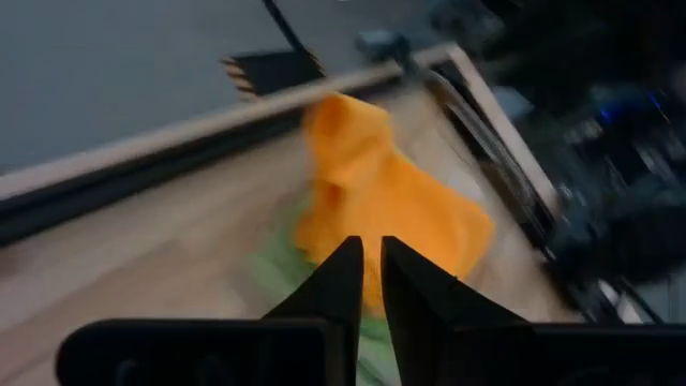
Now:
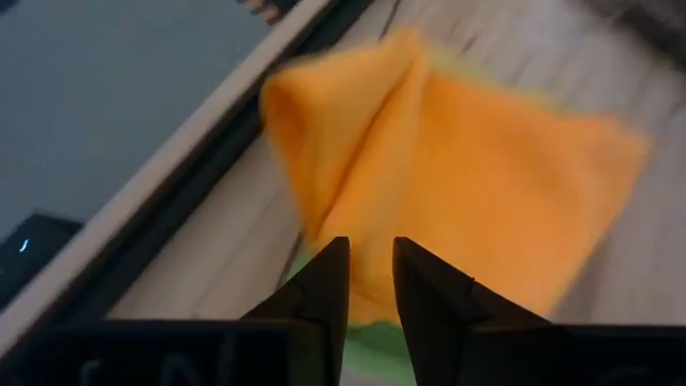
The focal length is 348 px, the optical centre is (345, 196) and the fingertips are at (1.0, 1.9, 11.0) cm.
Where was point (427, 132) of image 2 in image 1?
[382, 179]
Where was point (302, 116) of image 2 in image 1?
[342, 122]
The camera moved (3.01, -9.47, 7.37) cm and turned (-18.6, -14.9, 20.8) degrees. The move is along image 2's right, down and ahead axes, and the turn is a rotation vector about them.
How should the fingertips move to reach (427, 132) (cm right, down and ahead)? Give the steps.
In image 1: (382, 179)
Lens distortion: small
Corrected for the turn = (382, 179) rotated by (18.6, 14.9, -20.8) degrees = (452, 24)
Shift in y = 24 - 132 = -108 px
Pixels from centre = 24 - 196 = -172 px
Depth = (focal length × move down - pixels from centre × move ahead) / shift = (348 × (-9.47) - (-172) × 7.37) / (-108) = (-3295.56 - (-1267.64)) / (-108) = -2027.92 / (-108) = 18.8 cm
Right of the camera = (x - centre x) × depth / focal length = (427 - 345) × 18.8 / 348 = 4.4 cm
Down from the camera = (y - centre y) × depth / focal length = (132 - 196) × 18.8 / 348 = -3.5 cm
Offset = (right, down, depth) - fingertips = (4.4, -3.5, 18.8) - (1.0, 1.9, 11.0) = (3.4, -5.4, 7.8) cm
Between the fingers? no
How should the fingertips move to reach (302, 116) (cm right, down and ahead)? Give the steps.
In image 1: (342, 122)
Lens distortion: small
Corrected for the turn = (342, 122) rotated by (18.6, 14.9, -20.8) degrees = (385, -22)
Shift in y = -22 - 116 = -138 px
Pixels from centre = -22 - 196 = -218 px
Depth = (focal length × move down - pixels from centre × move ahead) / shift = (348 × (-9.47) - (-218) × 7.37) / (-138) = (-3295.56 - (-1606.66)) / (-138) = -1688.9 / (-138) = 12.2 cm
Right of the camera = (x - centre x) × depth / focal length = (302 - 345) × 12.2 / 348 = -1.5 cm
Down from the camera = (y - centre y) × depth / focal length = (116 - 196) × 12.2 / 348 = -2.8 cm
Offset = (right, down, depth) - fingertips = (-1.5, -2.8, 12.2) - (1.0, 1.9, 11.0) = (-2.5, -4.7, 1.2) cm
Between the fingers? no
